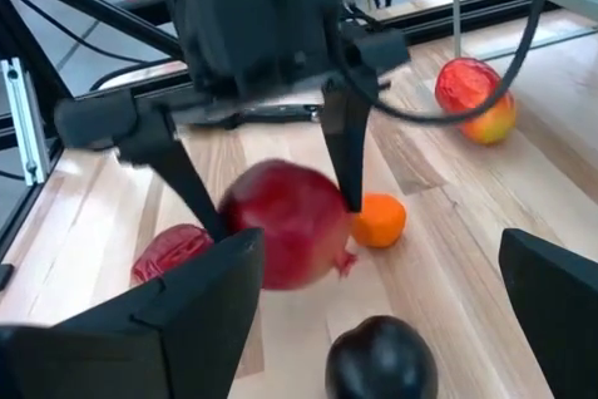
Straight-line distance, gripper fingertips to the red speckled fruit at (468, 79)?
It's 12.2 in.
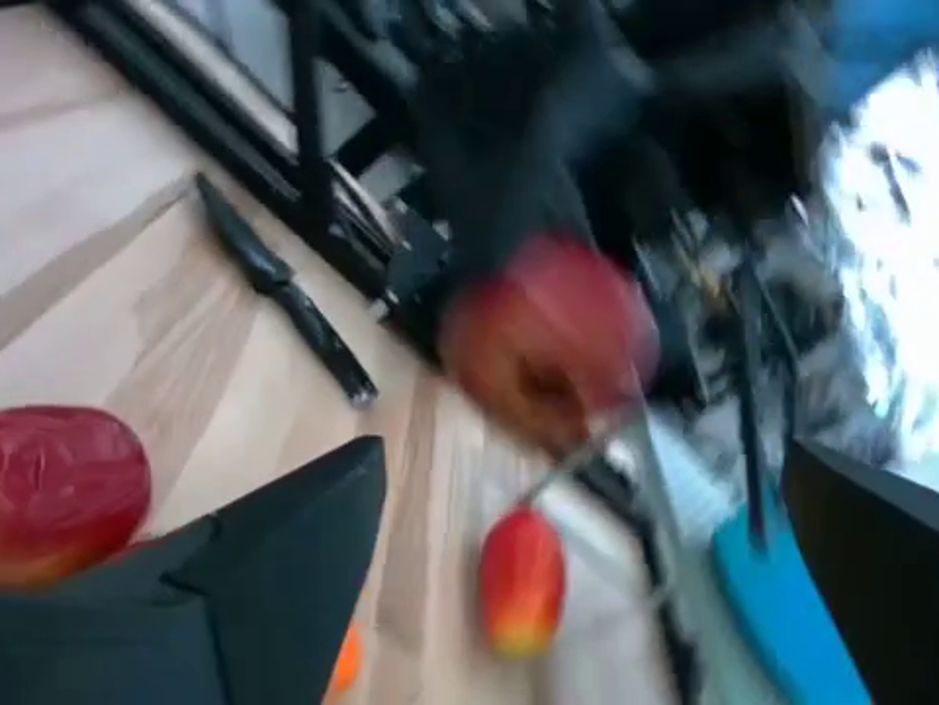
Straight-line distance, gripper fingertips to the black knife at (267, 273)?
It's 15.1 in.
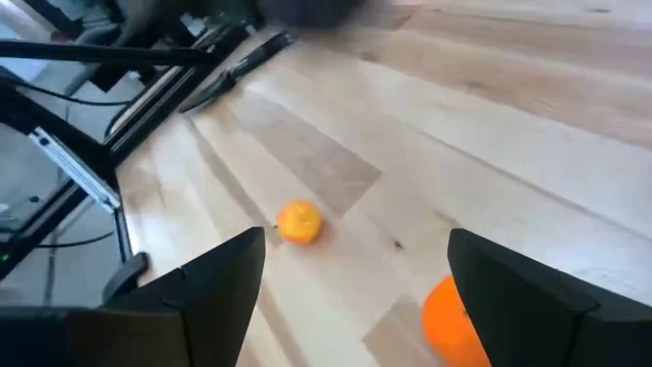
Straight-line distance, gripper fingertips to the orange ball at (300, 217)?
It's 5.0 in.
